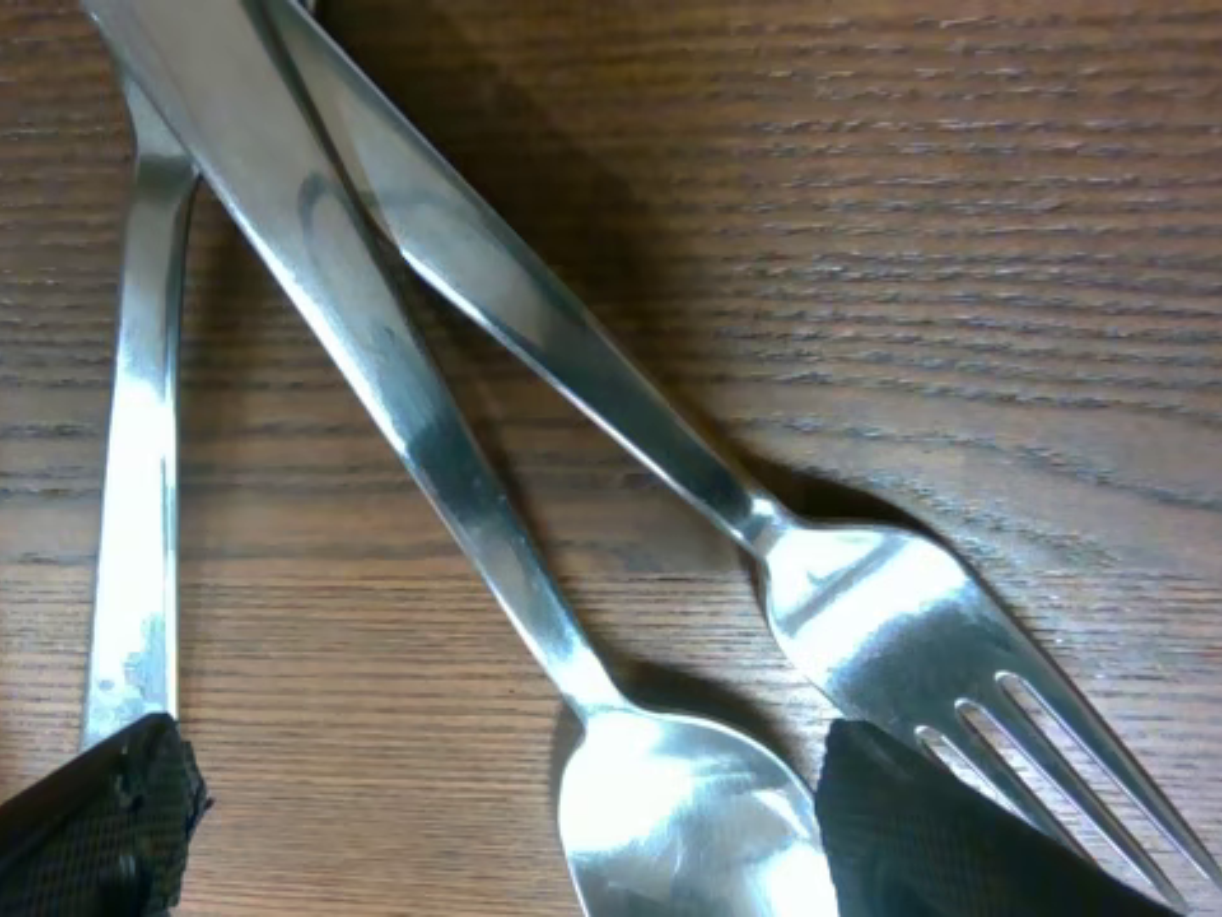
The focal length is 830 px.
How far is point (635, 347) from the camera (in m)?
0.106
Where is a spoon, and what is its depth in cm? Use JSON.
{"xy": [686, 806], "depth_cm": 12.6}
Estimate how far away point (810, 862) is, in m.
0.126
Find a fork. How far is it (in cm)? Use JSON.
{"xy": [894, 627], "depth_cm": 11.5}
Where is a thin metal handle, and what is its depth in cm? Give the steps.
Pixel: (464, 250)
Opposite edges: (303, 81), (755, 551)
Span in pixels = √((755 − 303)² + (551 − 81)²) = 652 px
Real span ≈ 8.3 cm
Distance = focal length × real span ÷ span in pixels = 830 × 8.3 ÷ 652 = 10.6 cm
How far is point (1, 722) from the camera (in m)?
0.137
